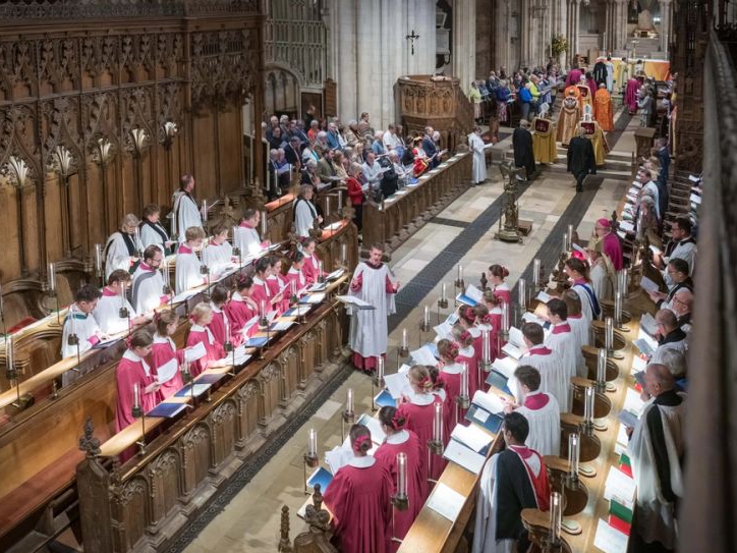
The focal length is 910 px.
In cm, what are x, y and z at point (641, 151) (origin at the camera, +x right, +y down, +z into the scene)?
(663, -304, 2236)

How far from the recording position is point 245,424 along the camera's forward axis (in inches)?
379

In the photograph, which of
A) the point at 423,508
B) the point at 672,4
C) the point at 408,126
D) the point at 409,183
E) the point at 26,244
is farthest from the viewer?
the point at 672,4

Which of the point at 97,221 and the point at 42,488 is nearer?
the point at 42,488

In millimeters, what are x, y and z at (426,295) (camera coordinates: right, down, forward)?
(928, 314, 14749)

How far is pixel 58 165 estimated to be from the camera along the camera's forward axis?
12.2m

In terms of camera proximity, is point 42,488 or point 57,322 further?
point 57,322

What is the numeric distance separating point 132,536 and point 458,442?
293 cm

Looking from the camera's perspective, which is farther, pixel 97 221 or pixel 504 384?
pixel 97 221

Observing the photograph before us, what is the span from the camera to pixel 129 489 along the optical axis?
7.65 m

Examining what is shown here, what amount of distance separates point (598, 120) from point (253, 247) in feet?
62.1

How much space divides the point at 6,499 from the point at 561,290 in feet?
20.2

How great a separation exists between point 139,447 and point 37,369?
7.31ft

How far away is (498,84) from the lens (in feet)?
102

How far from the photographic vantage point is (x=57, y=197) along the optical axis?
12.4 meters

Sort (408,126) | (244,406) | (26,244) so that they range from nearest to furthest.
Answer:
(244,406) → (26,244) → (408,126)

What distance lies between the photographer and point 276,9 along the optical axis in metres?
24.2

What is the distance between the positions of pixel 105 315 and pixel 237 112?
22.6 feet

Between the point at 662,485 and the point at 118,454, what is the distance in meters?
4.70

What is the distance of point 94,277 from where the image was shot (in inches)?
489

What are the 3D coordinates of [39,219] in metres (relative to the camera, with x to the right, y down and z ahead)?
(-4.35, -0.75, 11.93)

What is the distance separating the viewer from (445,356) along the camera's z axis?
862 centimetres

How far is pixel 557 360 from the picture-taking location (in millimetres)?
8631
